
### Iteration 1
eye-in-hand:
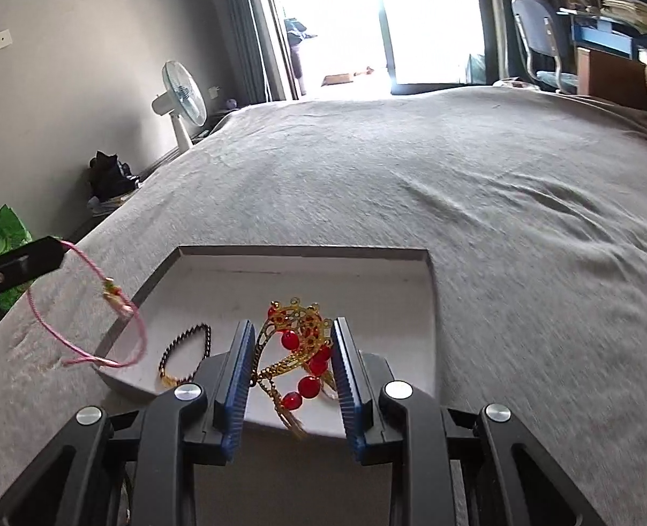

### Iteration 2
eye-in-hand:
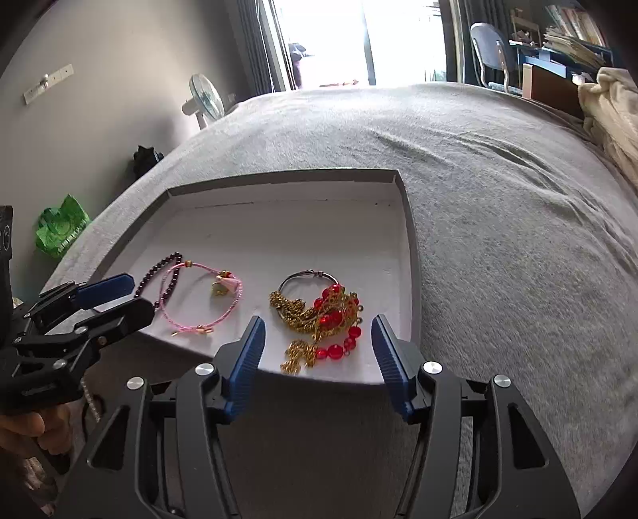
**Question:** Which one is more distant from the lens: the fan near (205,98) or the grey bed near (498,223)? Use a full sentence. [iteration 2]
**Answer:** Comparing how far the fan near (205,98) and the grey bed near (498,223) are from the camera, the farther is the fan.

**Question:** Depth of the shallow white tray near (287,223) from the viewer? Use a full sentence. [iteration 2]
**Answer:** Looking through the camera, the shallow white tray near (287,223) is about 23.5 cm away.

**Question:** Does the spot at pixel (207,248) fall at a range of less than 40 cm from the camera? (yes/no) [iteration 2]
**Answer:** Yes.

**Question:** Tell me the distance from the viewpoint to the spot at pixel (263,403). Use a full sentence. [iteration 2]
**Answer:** As far as I can tell, the spot at pixel (263,403) is 12.5 cm from the camera.

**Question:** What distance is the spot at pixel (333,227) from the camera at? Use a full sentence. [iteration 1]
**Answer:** Looking through the camera, the spot at pixel (333,227) is about 42.8 cm away.

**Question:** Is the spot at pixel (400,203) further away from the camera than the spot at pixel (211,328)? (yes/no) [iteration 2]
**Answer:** Yes.

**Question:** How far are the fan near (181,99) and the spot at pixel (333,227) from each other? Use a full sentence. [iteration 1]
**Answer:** The Euclidean distance from the fan near (181,99) to the spot at pixel (333,227) measures 151.7 cm.

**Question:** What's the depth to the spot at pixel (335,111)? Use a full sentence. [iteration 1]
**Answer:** The distance from the camera to the spot at pixel (335,111) is 82.8 cm.

